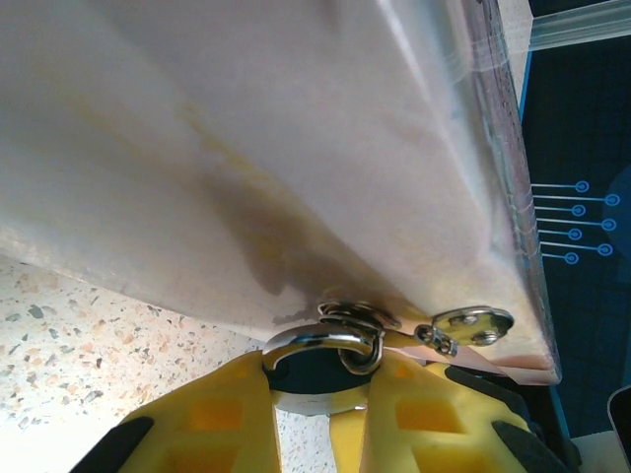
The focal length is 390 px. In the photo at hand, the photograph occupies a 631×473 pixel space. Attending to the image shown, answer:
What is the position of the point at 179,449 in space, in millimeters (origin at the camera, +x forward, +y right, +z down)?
(58, -21, 32)

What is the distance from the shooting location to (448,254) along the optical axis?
6.5 centimetres

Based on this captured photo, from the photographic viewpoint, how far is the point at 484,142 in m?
0.050

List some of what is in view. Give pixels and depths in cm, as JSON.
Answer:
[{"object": "padlock", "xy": [317, 340], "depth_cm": 7.9}]

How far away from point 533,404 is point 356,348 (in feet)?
0.391

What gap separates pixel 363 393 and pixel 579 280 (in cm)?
61.7

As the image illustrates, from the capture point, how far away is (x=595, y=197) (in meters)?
0.573

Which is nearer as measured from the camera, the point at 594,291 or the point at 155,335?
the point at 155,335

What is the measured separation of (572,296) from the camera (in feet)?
1.883

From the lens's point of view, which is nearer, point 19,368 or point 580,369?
point 19,368

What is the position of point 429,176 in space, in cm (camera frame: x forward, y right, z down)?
(4.9, 1.5, -0.8)

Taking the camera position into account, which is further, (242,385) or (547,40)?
(547,40)

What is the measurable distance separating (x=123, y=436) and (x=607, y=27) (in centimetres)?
78.2

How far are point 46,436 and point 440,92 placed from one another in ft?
0.518

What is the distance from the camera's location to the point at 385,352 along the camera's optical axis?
8.8 centimetres

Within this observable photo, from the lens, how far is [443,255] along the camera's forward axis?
0.214 feet

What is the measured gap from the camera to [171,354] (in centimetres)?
16.1

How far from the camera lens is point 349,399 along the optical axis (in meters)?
0.093
